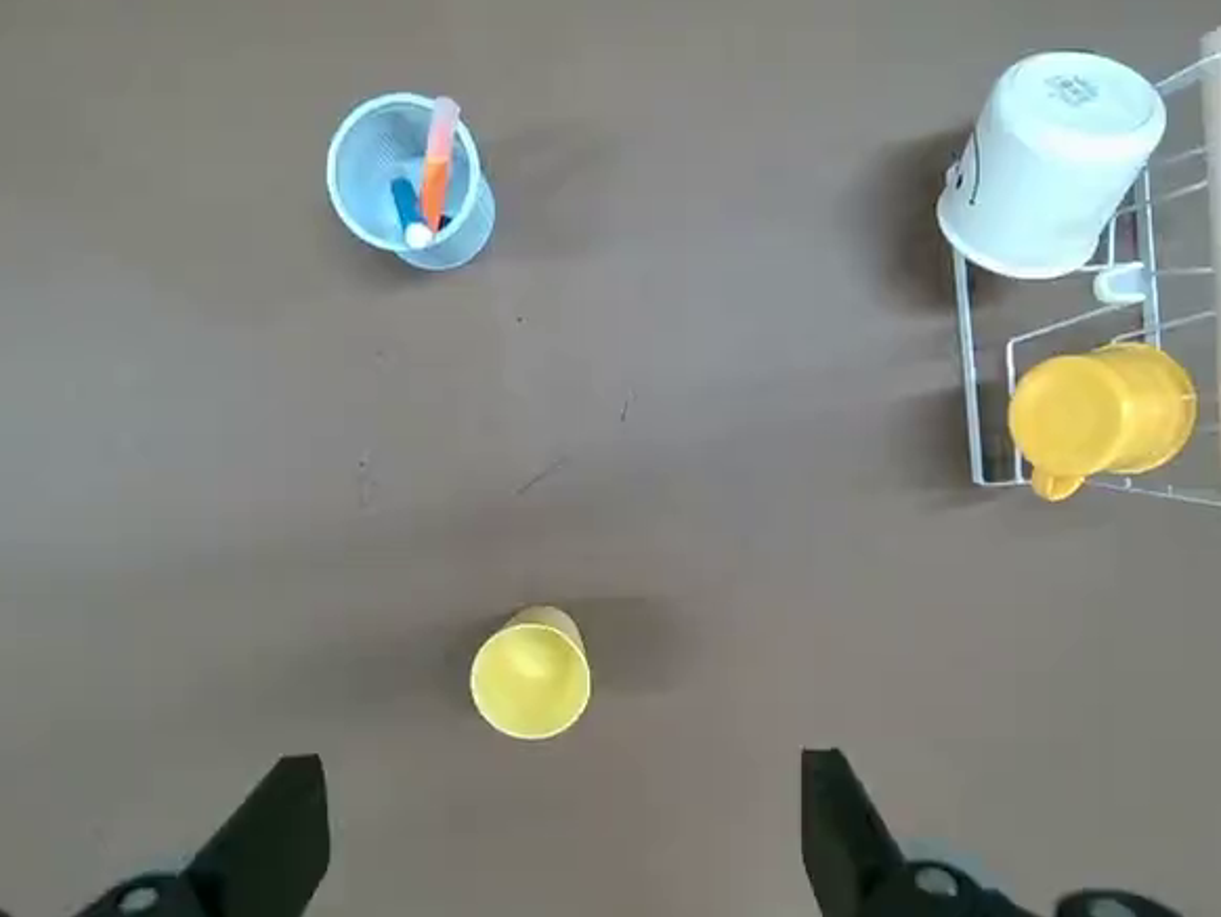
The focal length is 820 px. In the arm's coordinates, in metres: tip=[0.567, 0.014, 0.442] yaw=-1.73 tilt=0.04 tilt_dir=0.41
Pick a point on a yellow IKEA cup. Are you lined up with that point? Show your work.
Yellow IKEA cup: pixel (1112, 406)
Spot straight below the gripper: (617, 495)
Offset right in the image ~ 0.258 m
Offset up in the image ~ 0.063 m
Image right, in the arm's axes = (cos(yaw), sin(yaw)) = (cos(-1.73), sin(-1.73)) = (-0.159, -0.987)
Image up, in the arm's axes = (-sin(yaw), cos(yaw)) = (0.987, -0.159)
Move = offset right * image right + offset up * image up = 0.258 * (-0.159, -0.987) + 0.063 * (0.987, -0.159) = (0.021, -0.265) m
Target = tip + move = (0.567, 0.014) + (0.021, -0.265) = (0.588, -0.251) m
Distance to move = sqrt(0.021**2 + (-0.265)**2) = 0.266 m
Lined up (within 0.02 m)? 0.266 >= 0.02, so no
